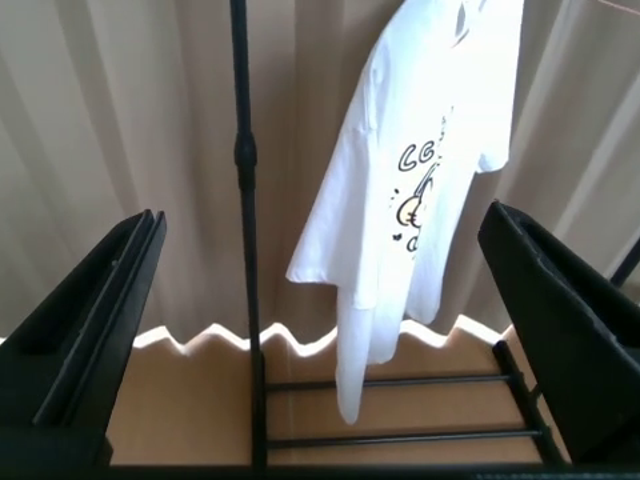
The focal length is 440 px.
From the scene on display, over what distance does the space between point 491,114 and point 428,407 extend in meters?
0.85

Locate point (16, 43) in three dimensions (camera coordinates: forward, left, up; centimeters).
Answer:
(74.7, 55.4, 36.0)

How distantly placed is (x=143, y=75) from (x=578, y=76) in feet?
2.86

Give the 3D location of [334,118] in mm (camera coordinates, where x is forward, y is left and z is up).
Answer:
(918, -28, 257)

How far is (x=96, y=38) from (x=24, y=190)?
1.377ft

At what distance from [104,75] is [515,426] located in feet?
4.45

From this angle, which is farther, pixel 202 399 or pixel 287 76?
pixel 202 399

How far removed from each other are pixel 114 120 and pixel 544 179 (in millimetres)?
991

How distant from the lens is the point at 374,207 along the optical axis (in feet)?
1.65

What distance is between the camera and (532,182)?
1.09 metres

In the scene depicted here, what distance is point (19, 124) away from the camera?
0.85 metres

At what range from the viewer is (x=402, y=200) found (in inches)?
27.60

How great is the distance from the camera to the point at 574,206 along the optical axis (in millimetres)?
1103

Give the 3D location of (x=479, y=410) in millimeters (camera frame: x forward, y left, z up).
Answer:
(1280, -458, -492)

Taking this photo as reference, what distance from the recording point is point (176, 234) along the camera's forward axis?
1.07 m

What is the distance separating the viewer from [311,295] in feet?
4.12

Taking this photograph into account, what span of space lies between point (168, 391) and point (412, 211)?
935mm

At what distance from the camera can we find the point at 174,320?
1.30 meters

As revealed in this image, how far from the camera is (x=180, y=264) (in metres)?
1.15

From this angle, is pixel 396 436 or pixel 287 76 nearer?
pixel 287 76
